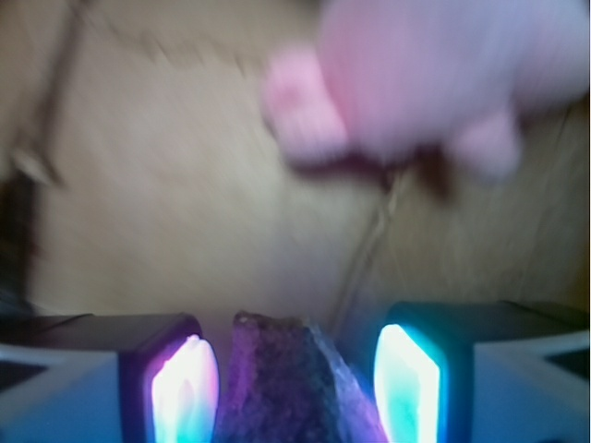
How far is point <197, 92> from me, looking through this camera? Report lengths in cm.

approximately 8.9 centimeters

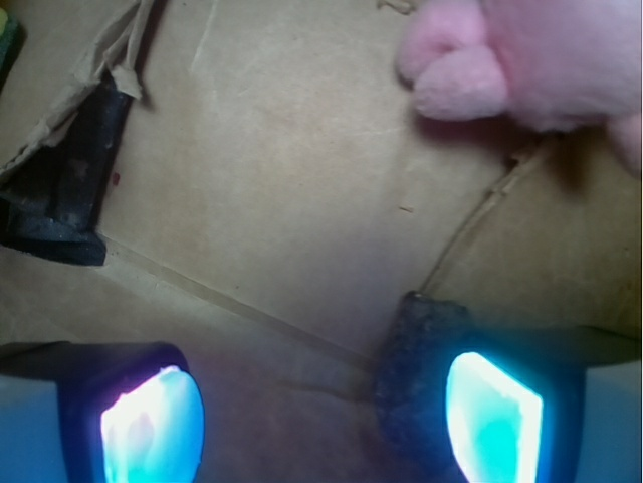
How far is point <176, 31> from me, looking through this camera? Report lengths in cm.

approximately 8.7 centimeters

